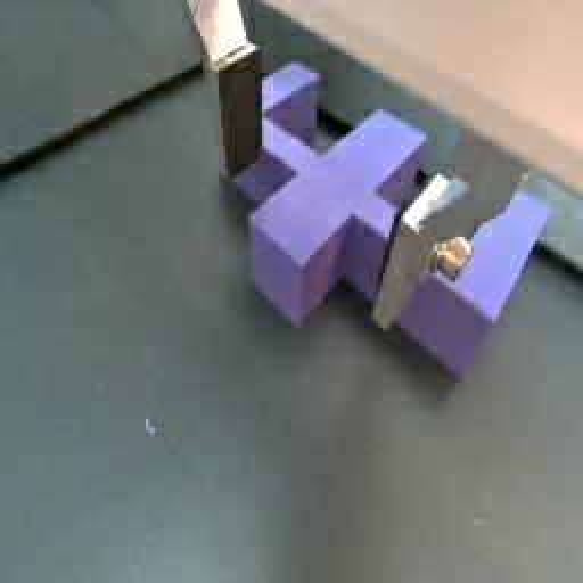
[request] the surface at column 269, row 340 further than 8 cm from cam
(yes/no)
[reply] yes
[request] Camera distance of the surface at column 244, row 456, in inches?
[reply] around 5.1 in
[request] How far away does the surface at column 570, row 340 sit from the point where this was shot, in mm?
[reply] around 160 mm
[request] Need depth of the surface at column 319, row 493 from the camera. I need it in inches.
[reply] around 4.9 in
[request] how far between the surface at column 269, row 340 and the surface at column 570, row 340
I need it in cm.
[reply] around 13.6 cm
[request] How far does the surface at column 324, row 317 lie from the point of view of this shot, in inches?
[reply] around 6.4 in
